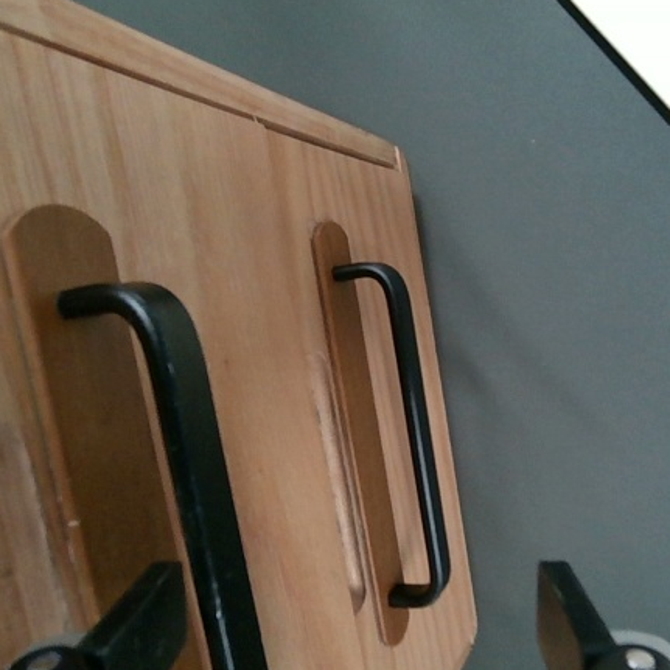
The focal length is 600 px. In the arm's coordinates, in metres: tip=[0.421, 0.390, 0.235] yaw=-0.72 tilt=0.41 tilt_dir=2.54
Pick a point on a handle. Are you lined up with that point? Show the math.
Handle: at (408, 594)
Spot straight below the gripper: (537, 383)
Error right in the picture ≈ -0.037 m
Error up in the picture ≈ -0.083 m
Picture right, in the arm's axes = (cos(yaw), sin(yaw)) = (cos(-0.72), sin(-0.72)) = (0.752, -0.659)
Picture up, in the arm's axes = (-sin(yaw), cos(yaw)) = (0.659, 0.752)
Move = error right · picture right + error up · picture up = -0.037 · (0.752, -0.659) + (-0.083) · (0.659, 0.752) = (-0.083, -0.038) m
Target = tip + move = (0.421, 0.390) + (-0.083, -0.038) = (0.338, 0.352) m
Distance to move = √((-0.083)² + (-0.038)²) = 0.091 m
Lined up (within 0.02 m)? 0.091 ≥ 0.02, so no
